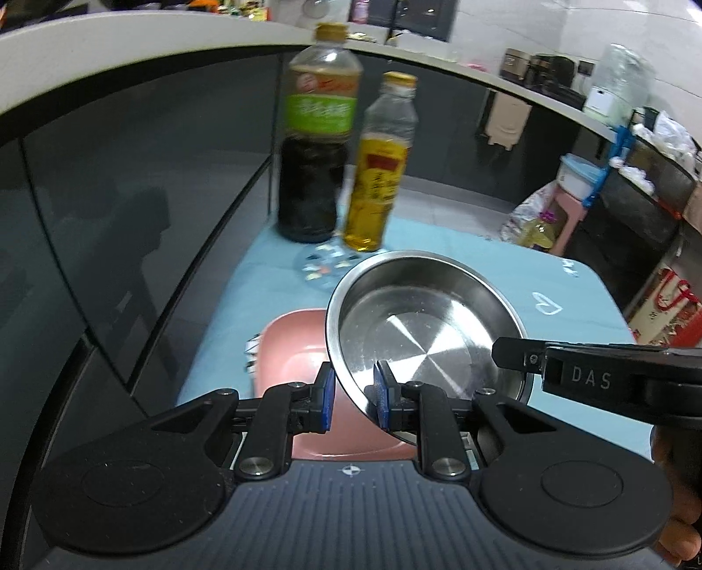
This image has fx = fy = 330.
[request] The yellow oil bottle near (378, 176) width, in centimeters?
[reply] roughly 5 cm
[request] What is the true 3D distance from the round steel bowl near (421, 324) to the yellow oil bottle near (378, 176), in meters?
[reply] That's roughly 0.21 m.
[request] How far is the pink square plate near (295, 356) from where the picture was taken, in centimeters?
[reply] Its depth is about 27 cm.
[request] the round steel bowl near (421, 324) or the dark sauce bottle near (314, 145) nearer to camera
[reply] The round steel bowl is closest.
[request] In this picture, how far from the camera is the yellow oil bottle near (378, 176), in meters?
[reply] I'd say 0.34 m.
